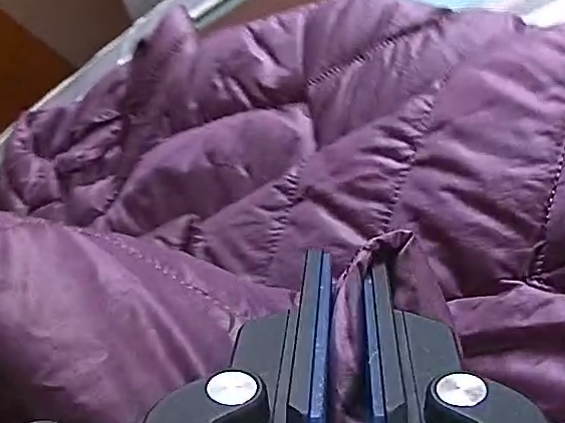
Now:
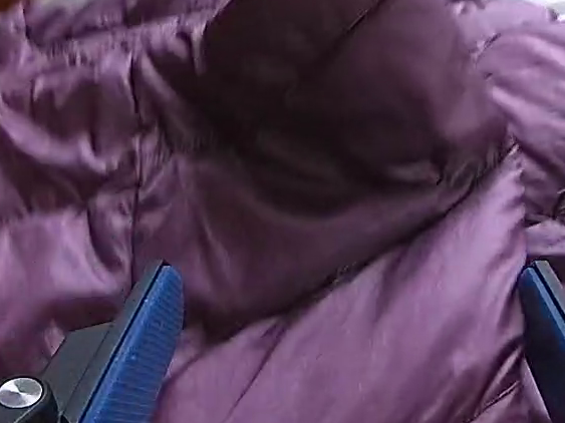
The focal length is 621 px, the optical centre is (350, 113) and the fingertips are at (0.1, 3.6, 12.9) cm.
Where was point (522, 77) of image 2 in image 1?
[478, 122]
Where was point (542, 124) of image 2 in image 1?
[503, 175]
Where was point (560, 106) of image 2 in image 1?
[521, 150]
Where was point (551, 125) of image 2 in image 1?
[513, 175]
